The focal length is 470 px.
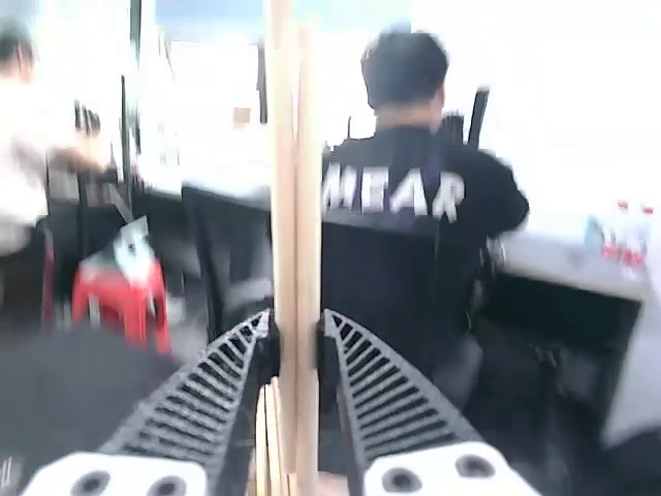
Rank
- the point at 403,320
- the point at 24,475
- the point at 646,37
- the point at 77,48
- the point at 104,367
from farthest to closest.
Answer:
1. the point at 77,48
2. the point at 646,37
3. the point at 403,320
4. the point at 104,367
5. the point at 24,475

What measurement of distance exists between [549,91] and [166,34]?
1665 millimetres

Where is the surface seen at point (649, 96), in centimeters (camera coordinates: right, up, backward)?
(77.9, 34.8, -112.6)

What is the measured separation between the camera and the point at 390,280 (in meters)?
0.741

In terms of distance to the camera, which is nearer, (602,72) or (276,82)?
(276,82)

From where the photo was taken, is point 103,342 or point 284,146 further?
point 103,342

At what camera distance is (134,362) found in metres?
0.639

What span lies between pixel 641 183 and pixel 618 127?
0.513 feet

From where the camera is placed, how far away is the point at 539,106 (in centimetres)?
131.9

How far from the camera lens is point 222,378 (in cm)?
9.9

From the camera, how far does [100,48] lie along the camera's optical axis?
83.98 inches

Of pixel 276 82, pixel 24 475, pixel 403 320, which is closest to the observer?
pixel 276 82

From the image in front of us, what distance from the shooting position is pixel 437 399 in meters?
0.092

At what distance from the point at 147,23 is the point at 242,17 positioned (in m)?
0.442

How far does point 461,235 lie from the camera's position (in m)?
0.735

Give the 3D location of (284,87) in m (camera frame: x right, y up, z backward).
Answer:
(-0.009, 0.035, -0.106)

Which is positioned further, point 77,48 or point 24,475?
point 77,48

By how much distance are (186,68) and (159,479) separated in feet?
7.663

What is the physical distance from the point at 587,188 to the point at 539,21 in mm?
490

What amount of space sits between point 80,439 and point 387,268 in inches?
18.18

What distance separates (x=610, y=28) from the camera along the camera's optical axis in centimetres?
117.8

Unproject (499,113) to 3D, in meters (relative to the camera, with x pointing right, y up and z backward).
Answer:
(0.518, 0.380, -1.396)

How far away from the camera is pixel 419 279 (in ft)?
2.409
